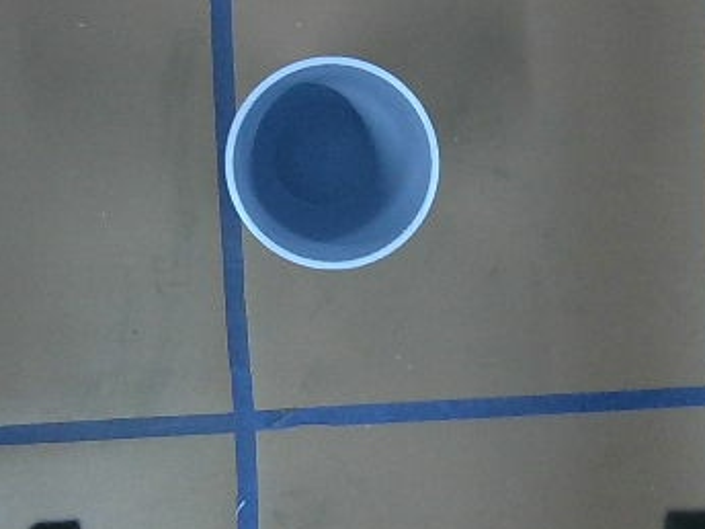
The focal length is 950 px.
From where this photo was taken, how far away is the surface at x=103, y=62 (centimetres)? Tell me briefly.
It's about 44 cm away.

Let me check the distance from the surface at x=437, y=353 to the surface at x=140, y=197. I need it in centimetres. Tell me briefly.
roughly 16 cm

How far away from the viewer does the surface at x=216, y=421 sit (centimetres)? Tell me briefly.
I'd say 46 cm.

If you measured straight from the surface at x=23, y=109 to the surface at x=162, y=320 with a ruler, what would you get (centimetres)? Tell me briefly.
It's about 12 cm.

